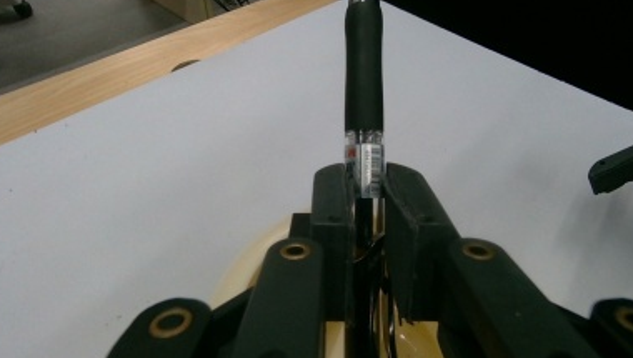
Of the point at 120,17 and the black pen seen at 362,75, the lower depth value goes to the black pen seen at 362,75.
Of the point at 139,273 and the point at 182,122, the one in front from the camera's view is the point at 139,273.
Looking through the camera, the point at 490,134 is about 308 millimeters away.
Of the point at 175,272 and the point at 187,164, the one nearer the lens is the point at 175,272.
A string stretched from the point at 120,17 to the black pen seen at 362,75 would measure 1793 millimeters.
The straight-line distance between the point at 139,273 and the point at 490,134 is 287 millimeters.
Relative to the camera, the point at 598,195 sits at a depth of 268 millimeters.
